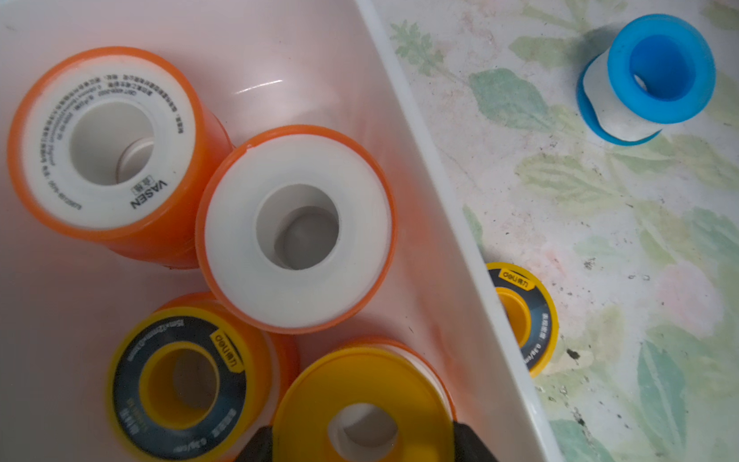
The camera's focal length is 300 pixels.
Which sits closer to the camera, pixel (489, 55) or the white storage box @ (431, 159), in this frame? the white storage box @ (431, 159)
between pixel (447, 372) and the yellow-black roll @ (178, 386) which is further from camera pixel (447, 372)
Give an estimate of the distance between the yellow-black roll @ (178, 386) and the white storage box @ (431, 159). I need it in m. 0.127 metres
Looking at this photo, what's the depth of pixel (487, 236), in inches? 6.4 inches
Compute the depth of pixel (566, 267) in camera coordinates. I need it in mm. 163 millimetres
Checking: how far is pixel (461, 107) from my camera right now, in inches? 6.9 inches
